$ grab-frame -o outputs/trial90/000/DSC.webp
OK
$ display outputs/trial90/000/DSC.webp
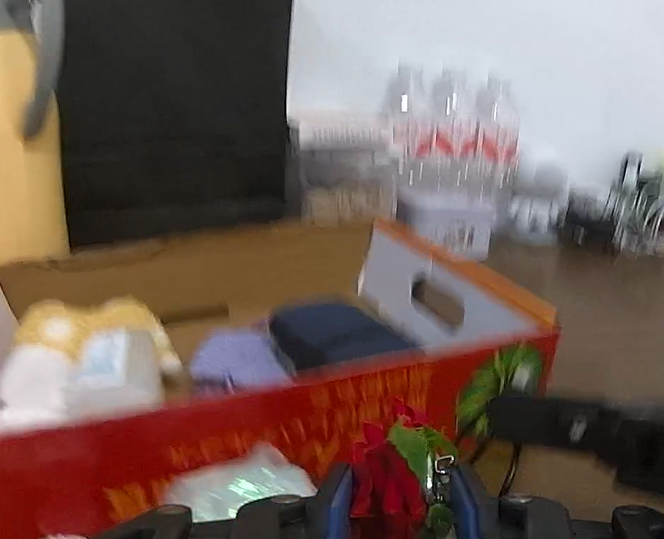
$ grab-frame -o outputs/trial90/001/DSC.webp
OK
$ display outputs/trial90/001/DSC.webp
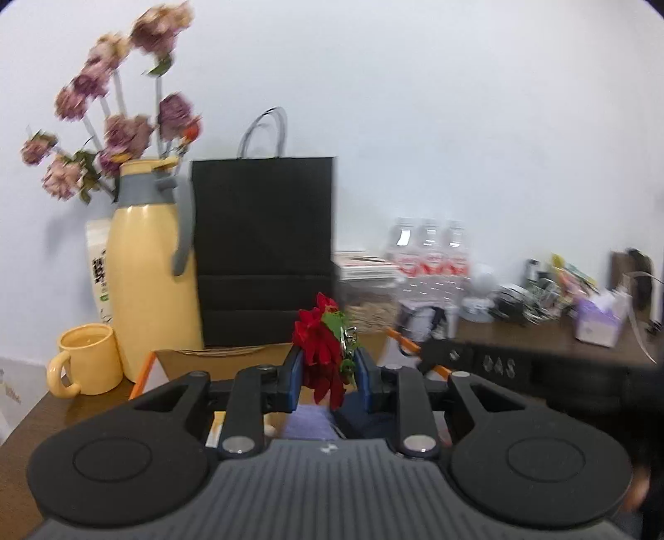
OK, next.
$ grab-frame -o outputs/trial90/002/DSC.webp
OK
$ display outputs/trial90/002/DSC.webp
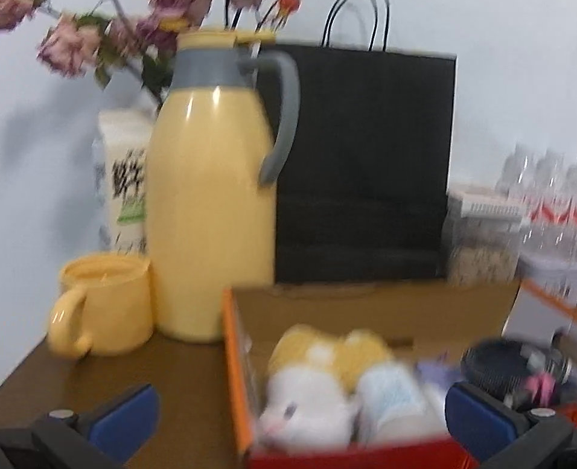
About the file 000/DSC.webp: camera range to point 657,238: 70.3 cm.
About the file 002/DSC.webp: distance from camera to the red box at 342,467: 19.9 cm.
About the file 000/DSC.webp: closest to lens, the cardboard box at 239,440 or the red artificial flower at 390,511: The red artificial flower.
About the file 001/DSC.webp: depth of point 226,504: 4.1 cm.
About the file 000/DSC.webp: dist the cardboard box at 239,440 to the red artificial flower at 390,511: 9.7 cm.
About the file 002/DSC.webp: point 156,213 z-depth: 43.3 cm.
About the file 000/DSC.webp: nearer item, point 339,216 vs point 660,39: Point 339,216.
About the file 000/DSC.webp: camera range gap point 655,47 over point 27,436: 53.9 cm.
